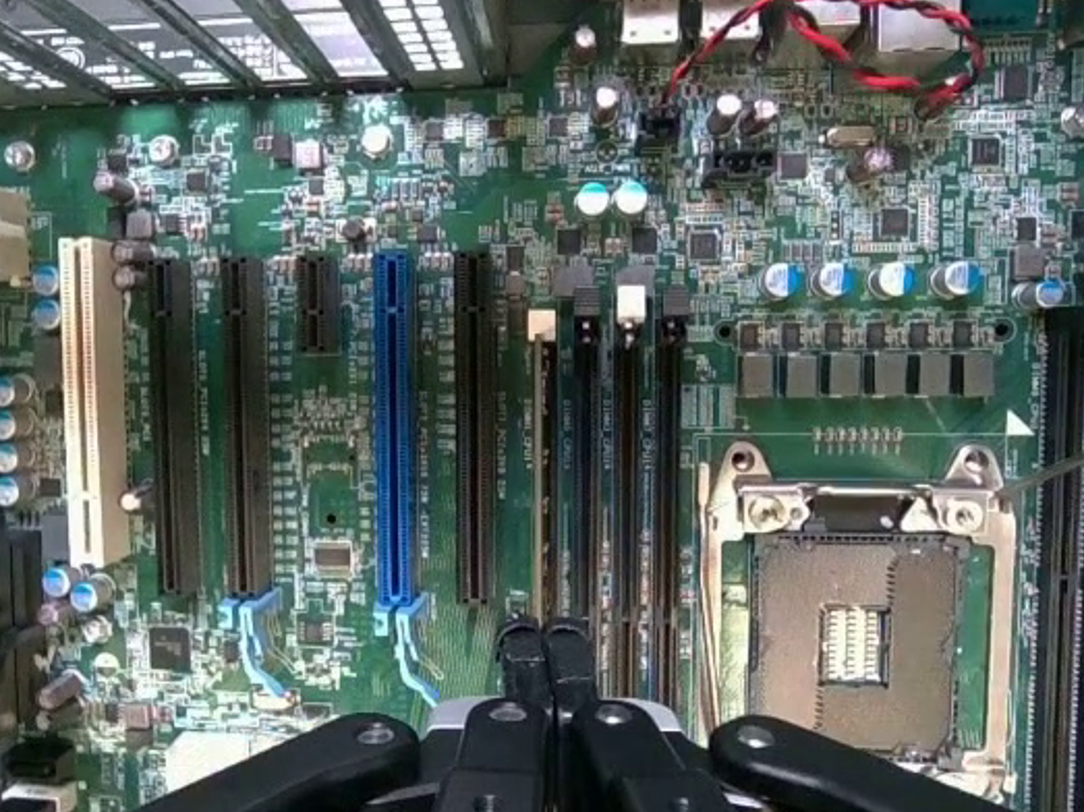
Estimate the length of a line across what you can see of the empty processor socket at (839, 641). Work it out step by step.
Physical size ≈ 4.9 cm
Opposite edges: (753, 638), (954, 647)
Size in pixels = √((954 − 753)² + (647 − 638)²) = 201 px
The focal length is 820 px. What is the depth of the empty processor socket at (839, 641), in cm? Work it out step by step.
Distance from the camera = focal length × physical size / size in pixels = 820 × 4.9 / 201 = 20.0 cm
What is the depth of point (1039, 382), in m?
0.198
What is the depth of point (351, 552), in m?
0.221
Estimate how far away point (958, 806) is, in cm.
8.7
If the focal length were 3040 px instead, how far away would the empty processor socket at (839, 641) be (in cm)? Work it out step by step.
Distance from the camera = focal length × physical size / size in pixels = 3040 × 4.9 / 201 = 74.1 cm
